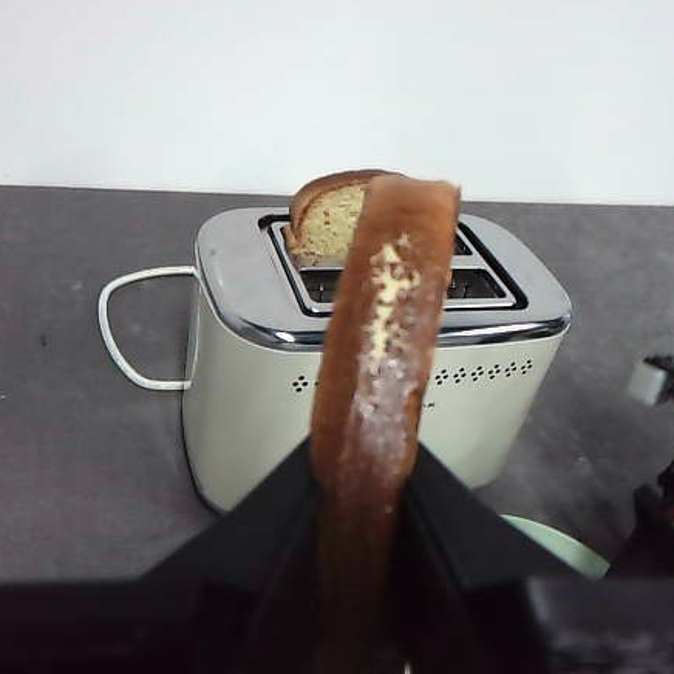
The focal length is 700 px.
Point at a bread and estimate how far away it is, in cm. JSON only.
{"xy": [381, 340], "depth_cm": 9.7}
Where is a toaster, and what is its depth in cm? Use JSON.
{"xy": [260, 317], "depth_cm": 40.2}
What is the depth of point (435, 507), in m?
0.095
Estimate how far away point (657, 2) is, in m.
0.890
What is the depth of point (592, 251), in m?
0.945
